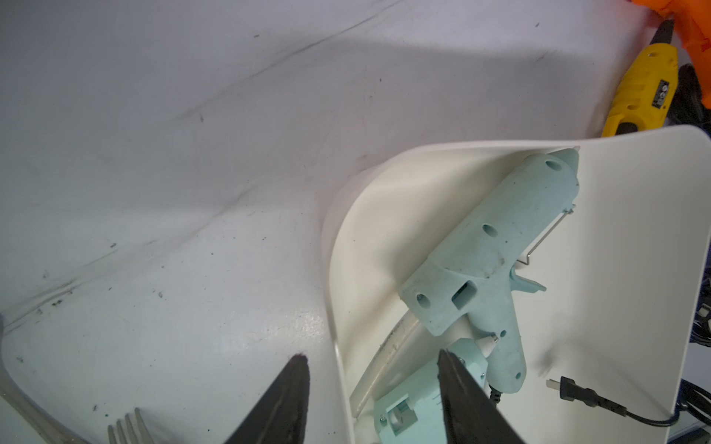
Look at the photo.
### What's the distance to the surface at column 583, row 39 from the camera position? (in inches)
~8 in

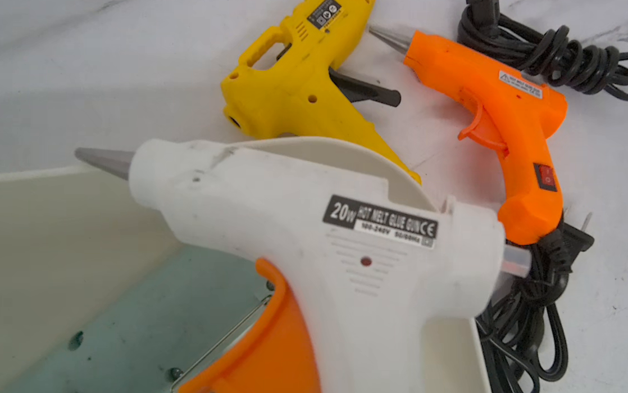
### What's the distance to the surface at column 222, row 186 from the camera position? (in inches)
~4 in

